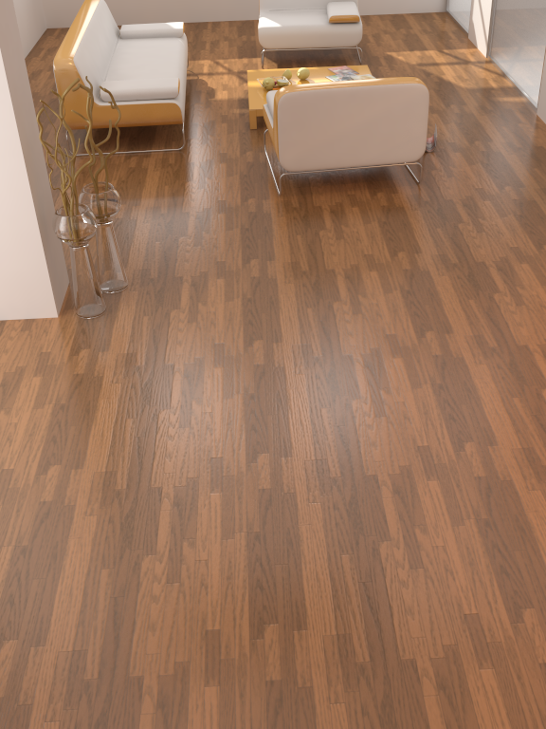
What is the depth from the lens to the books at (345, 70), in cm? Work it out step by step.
Edge pixels: (329, 69), (353, 69)
Actual size parallel to the image plane ≈ 20.3 cm
Apparent size = 353 - 329 = 24 px
Focal length ≈ 840 px
Distance = focal length · actual size / apparent size = 840 · 20.3 / 24 = 710.5 cm
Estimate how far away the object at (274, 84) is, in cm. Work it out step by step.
Edge pixels: (262, 86), (289, 78)
Actual size parallel to the image plane ≈ 22.1 cm
Apparent size = √((289 - 262)² + (86 - 78)²) = 28 px
Distance = focal length · actual size / apparent size = 840 · 22.1 / 28 = 663.0 cm
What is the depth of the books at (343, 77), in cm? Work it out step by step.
Edge pixels: (326, 78), (359, 75)
Actual size parallel to the image plane ≈ 27.0 cm
Apparent size = √((359 - 326)² + (78 - 75)²) = 33 px
Distance = focal length · actual size / apparent size = 840 · 27.0 / 33 = 687.3 cm
